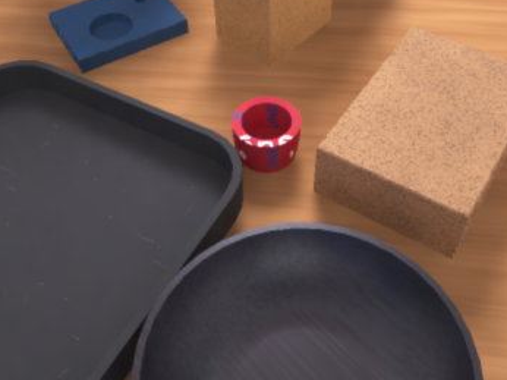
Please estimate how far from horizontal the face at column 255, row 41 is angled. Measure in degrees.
90

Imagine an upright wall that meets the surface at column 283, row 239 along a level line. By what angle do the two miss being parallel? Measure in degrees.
30

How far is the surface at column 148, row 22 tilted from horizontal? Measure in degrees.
0

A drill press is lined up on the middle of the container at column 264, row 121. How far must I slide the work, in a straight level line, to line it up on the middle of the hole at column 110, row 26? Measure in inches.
5

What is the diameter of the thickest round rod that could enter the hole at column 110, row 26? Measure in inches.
1

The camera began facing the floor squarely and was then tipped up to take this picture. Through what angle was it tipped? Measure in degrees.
38

